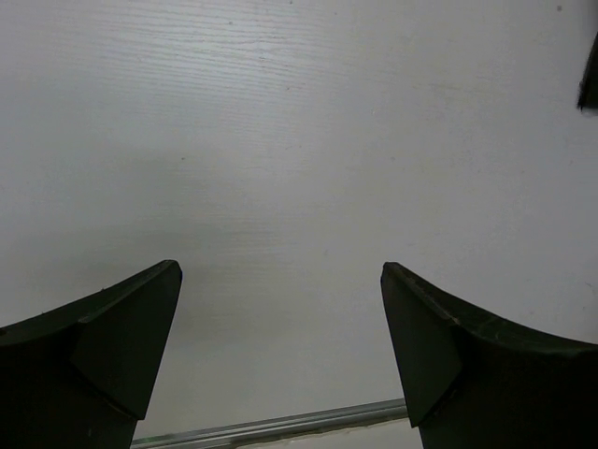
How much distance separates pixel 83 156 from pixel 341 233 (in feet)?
0.826

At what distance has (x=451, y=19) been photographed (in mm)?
368

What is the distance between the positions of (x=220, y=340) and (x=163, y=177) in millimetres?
177

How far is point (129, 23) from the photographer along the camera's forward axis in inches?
11.51

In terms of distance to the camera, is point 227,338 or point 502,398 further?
point 227,338

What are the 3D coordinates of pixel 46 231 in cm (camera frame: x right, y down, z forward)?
(-21.1, 0.3, 31.2)

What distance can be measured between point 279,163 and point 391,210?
136 mm

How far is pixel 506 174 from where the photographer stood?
0.435 meters

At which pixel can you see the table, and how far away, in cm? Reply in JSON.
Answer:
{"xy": [280, 122], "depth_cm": 34.5}

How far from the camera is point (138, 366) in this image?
0.372 feet

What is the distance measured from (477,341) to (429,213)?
36.7 centimetres

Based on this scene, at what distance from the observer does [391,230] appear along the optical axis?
0.408 m

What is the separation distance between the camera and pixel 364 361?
442mm

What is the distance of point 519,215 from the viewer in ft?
1.494

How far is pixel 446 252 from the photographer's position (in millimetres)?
436

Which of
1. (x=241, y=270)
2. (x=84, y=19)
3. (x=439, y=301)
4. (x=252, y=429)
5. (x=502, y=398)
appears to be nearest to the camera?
(x=502, y=398)

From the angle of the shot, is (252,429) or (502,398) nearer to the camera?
(502,398)

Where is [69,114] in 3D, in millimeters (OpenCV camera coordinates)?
(-181, -92, 296)
